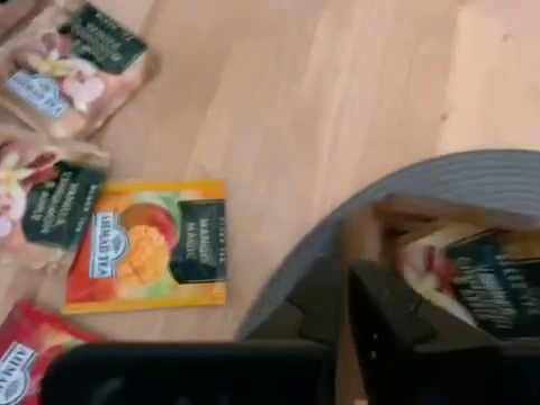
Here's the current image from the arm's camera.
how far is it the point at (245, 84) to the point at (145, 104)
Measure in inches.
~2.3 in
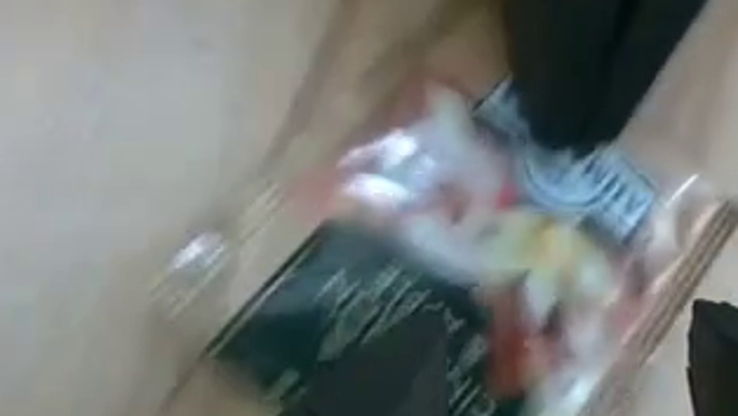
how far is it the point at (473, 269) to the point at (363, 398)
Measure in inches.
~2.0 in
